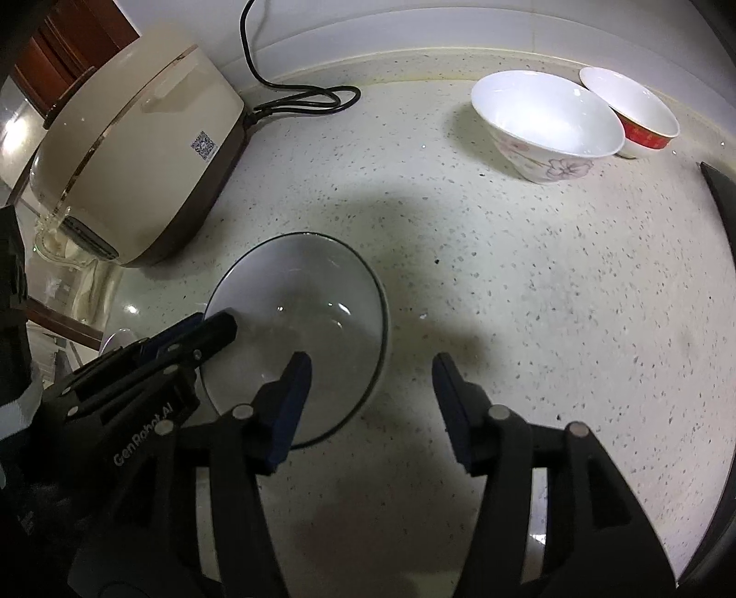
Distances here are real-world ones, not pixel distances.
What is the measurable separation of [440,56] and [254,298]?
271 mm

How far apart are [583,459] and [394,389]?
9.4 centimetres

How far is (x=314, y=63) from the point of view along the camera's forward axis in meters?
0.235

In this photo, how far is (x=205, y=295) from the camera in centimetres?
19.8

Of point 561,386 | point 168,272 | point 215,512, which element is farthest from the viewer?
point 168,272

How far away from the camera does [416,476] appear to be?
0.113 m

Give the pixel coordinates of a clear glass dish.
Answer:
(303, 285)

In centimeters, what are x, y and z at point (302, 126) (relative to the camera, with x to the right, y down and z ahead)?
(-7.0, -16.9, 24.4)

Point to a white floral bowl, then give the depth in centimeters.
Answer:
[547, 120], 14.5 centimeters

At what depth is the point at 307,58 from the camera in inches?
9.03

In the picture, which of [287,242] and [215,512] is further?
[287,242]

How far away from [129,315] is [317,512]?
293mm

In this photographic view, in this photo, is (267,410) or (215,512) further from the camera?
(267,410)

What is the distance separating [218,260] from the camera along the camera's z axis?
0.207m

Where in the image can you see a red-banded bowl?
(634, 110)

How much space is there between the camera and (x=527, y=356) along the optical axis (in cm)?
11.9

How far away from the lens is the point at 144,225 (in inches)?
6.77

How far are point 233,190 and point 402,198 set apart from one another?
17.0cm

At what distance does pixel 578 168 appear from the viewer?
10.4 cm

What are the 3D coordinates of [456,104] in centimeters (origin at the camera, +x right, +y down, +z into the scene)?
(7.4, -16.5, 19.8)
